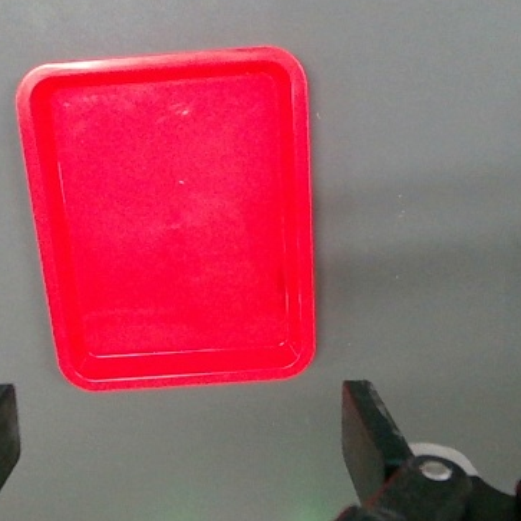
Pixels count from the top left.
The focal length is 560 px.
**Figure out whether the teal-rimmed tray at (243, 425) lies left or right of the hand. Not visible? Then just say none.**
none

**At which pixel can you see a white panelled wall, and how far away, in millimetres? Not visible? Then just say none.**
none

